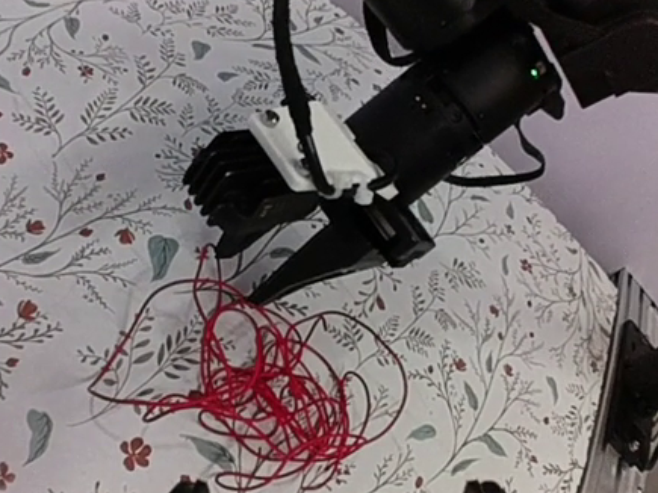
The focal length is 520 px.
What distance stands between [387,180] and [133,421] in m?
0.17

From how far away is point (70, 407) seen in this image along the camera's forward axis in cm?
22.5

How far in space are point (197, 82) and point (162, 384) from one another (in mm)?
258

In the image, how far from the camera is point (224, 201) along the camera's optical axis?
7.04 inches

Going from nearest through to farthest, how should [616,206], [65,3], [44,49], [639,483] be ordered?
[44,49], [65,3], [639,483], [616,206]

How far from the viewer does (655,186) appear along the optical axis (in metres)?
0.58

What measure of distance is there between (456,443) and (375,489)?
78mm

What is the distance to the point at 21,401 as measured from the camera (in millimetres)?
213

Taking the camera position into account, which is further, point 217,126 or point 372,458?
point 217,126

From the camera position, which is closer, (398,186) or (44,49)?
(398,186)

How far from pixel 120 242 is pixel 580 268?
1.681ft

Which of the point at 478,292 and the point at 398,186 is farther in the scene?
the point at 478,292

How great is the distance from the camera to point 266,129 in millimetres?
189

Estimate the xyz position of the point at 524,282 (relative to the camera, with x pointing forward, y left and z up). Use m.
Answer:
(0.487, -0.194, -0.035)

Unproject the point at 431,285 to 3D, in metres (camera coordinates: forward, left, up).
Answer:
(0.412, -0.083, -0.031)

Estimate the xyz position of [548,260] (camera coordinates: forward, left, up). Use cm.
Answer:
(53.8, -24.3, -1.6)

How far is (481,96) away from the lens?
9.10 inches

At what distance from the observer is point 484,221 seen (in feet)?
1.68

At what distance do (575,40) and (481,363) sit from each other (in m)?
0.27

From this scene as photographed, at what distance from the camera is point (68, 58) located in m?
0.35

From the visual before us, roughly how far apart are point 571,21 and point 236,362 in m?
0.25

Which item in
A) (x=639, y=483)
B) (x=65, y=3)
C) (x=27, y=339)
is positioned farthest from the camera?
(x=639, y=483)

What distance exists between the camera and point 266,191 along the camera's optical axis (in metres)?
0.18
